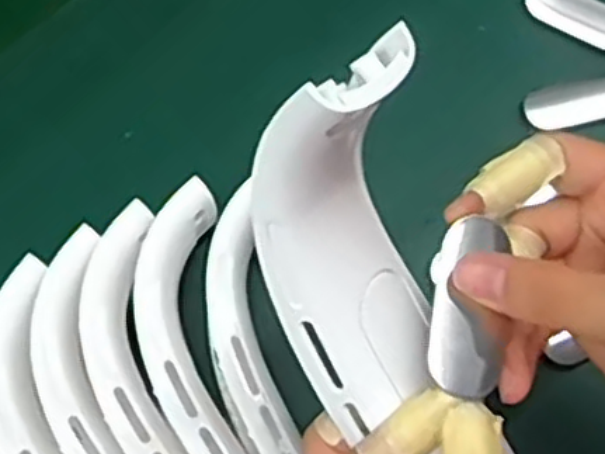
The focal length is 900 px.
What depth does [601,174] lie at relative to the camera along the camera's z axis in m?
0.289

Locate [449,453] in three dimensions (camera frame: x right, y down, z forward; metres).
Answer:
(0.044, 0.068, 0.267)

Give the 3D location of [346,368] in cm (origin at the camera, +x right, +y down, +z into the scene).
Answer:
(1.4, 4.4, 27.7)

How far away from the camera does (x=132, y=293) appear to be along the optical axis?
38.3 centimetres

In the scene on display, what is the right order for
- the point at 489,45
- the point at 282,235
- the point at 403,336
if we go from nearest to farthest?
the point at 282,235 → the point at 403,336 → the point at 489,45

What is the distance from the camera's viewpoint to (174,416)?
0.363m

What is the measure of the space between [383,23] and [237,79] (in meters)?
0.083

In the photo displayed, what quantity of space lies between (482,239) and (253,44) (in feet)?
0.766

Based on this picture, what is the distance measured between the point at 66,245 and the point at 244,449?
119mm

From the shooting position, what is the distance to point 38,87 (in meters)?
0.458

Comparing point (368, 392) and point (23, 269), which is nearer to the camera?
point (368, 392)

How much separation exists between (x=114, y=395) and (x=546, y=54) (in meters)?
0.268

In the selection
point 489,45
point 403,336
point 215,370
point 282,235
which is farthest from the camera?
point 489,45

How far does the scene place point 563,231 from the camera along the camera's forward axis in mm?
296

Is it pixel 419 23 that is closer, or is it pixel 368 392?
pixel 368 392

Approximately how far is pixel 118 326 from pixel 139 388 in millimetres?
28

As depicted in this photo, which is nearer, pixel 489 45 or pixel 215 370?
pixel 215 370

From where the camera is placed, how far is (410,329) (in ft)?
0.941

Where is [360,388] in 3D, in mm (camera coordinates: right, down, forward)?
(18, 51, 279)

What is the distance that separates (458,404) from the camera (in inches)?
10.64

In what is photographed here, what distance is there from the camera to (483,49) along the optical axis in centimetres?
46.0

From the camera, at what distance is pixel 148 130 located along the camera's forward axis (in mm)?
454

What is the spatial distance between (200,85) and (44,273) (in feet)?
0.436
